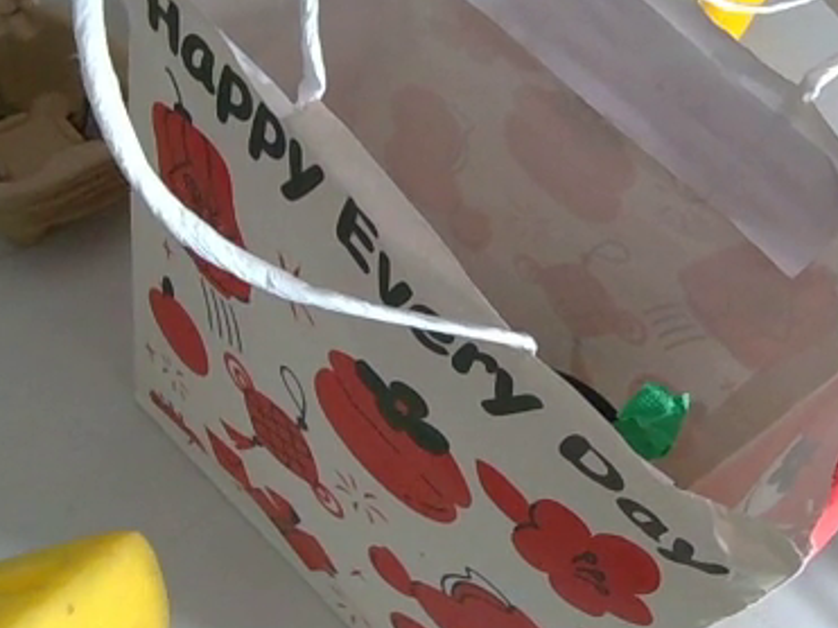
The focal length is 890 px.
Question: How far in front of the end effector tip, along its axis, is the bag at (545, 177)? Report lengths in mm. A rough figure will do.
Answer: 240 mm

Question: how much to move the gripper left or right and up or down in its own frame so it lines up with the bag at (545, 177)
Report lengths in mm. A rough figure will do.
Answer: 3 mm to the left; 49 mm down

